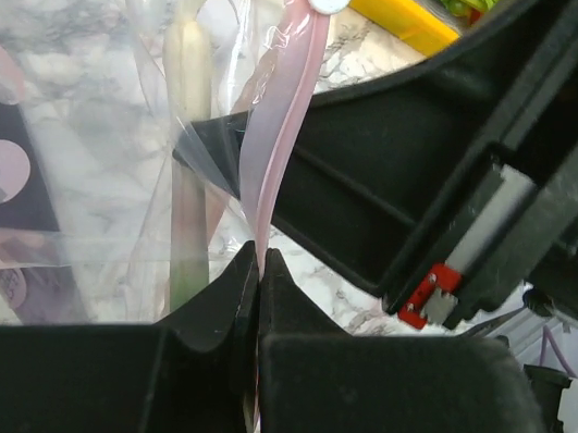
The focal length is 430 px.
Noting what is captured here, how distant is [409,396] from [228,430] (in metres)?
0.048

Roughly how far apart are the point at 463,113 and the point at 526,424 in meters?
0.101

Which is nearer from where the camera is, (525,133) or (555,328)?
(525,133)

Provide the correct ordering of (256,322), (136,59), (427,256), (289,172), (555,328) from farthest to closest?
1. (555,328)
2. (136,59)
3. (289,172)
4. (427,256)
5. (256,322)

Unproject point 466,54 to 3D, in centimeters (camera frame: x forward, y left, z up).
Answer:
(11.0, -4.6, 4.2)

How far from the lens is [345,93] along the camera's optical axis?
0.403 feet

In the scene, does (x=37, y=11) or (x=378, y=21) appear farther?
(x=378, y=21)

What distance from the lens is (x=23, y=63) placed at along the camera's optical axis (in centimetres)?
28.6

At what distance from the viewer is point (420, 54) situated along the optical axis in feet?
1.799

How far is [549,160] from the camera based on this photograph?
0.354 ft

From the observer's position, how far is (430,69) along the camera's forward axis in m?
0.110

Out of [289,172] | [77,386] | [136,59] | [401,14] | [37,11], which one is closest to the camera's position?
[77,386]

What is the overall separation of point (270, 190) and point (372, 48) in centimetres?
42.2

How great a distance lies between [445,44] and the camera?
501 mm

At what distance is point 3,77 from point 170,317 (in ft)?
0.938

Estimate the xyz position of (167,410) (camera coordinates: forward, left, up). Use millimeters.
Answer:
(40, 11, -18)

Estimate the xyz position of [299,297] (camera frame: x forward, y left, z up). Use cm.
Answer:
(9.7, -0.2, -1.8)

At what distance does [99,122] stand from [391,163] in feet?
0.892

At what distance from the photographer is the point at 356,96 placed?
0.121 m

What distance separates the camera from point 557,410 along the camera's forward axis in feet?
1.581

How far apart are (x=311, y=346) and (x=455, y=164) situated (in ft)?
0.319

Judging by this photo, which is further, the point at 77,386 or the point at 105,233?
the point at 105,233

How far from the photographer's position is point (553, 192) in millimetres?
99
